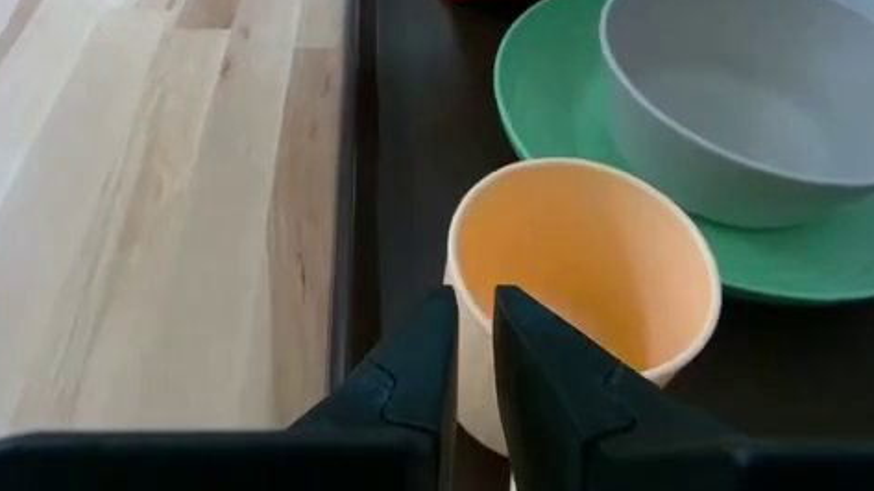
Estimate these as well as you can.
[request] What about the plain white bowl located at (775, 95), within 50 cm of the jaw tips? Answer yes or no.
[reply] Yes
